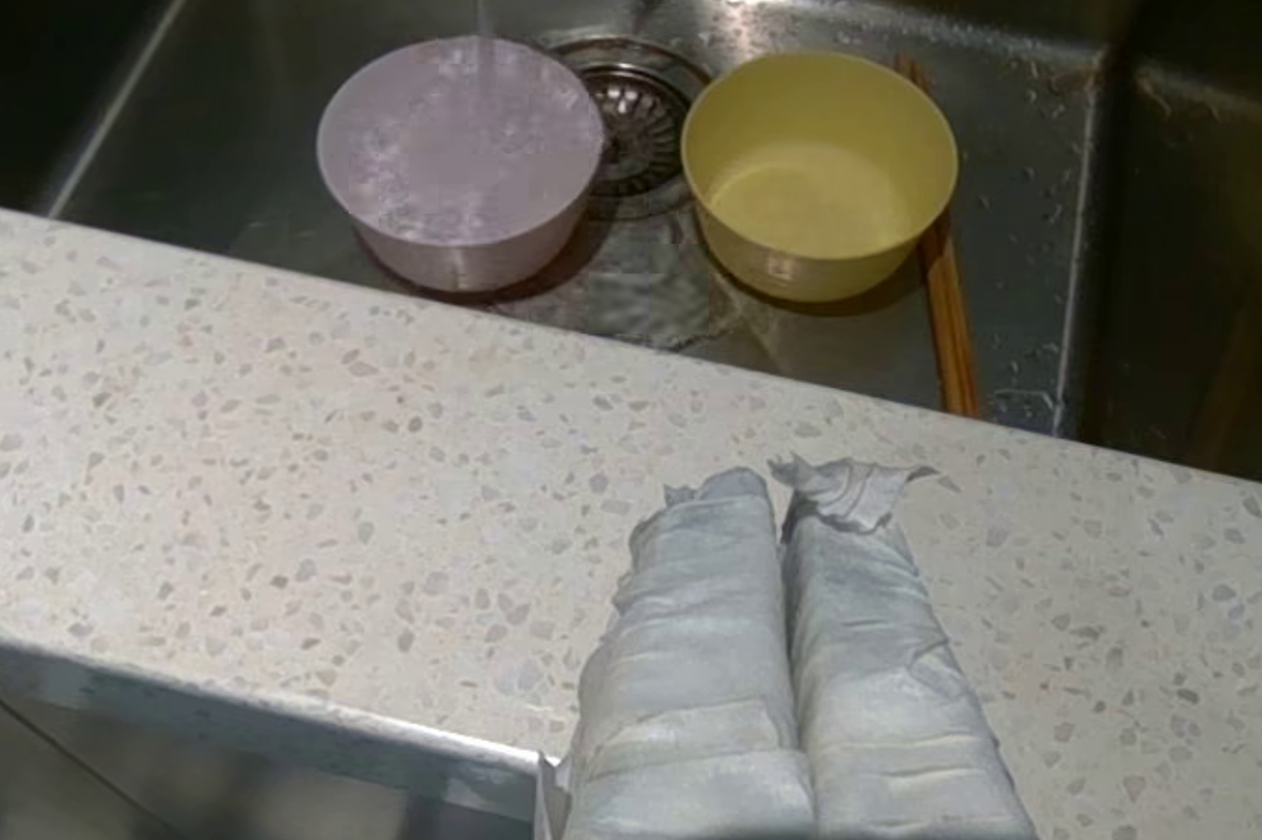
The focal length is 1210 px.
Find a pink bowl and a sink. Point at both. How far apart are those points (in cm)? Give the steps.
Pink bowl: pixel (462, 160), depth ≈ 52.7 cm
Sink: pixel (237, 66), depth ≈ 60.1 cm
Difference in the image plane ≈ 14.5 cm
Depth difference = 60.1 - 52.7 = 7.4 cm
Distance = √(difference in the image plane² + depth difference²) = √(14.5² + 7.4²) = 16.3 cm
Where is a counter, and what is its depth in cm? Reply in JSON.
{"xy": [12, 400], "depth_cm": 24.2}
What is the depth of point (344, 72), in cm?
60.0
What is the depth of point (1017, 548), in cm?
23.7
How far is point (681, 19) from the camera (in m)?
0.615
